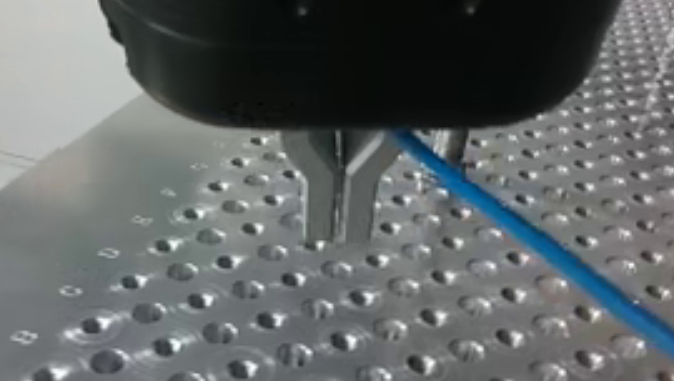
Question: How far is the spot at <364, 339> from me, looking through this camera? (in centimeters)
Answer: 19.8 centimeters

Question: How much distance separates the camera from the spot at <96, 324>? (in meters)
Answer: 0.190 meters

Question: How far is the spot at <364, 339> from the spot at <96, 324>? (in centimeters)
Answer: 6.9 centimeters

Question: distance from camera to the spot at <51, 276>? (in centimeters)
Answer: 20.4 centimeters

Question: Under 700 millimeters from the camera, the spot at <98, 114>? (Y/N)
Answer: N

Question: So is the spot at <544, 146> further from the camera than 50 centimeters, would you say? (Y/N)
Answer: N

